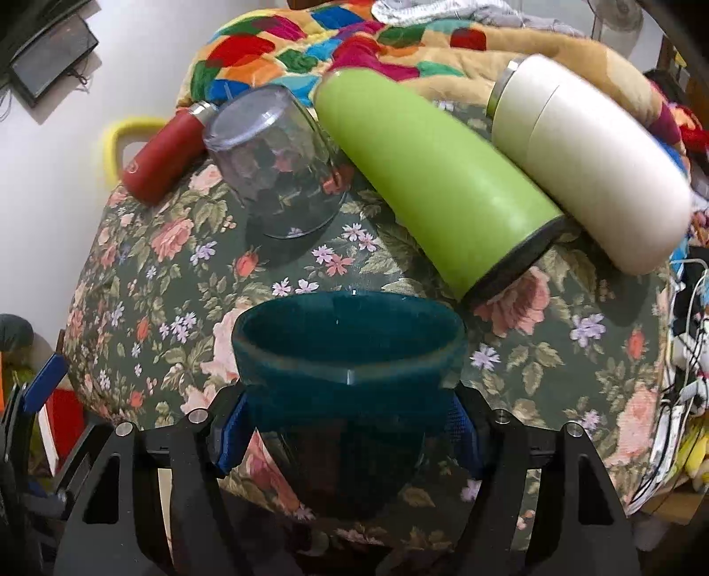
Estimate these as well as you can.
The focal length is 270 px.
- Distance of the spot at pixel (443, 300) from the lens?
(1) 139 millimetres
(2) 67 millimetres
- (1) 139 millimetres
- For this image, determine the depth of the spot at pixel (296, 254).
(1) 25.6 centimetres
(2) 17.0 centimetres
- (2) 17.0 centimetres
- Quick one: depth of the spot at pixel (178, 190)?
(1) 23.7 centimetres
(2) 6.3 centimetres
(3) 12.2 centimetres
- (1) 23.7 centimetres
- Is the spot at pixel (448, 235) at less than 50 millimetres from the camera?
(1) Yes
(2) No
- (2) No
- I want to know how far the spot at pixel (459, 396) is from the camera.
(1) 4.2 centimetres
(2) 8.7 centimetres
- (2) 8.7 centimetres
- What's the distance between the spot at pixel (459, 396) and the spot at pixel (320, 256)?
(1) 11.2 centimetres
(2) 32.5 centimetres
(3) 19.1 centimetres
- (1) 11.2 centimetres
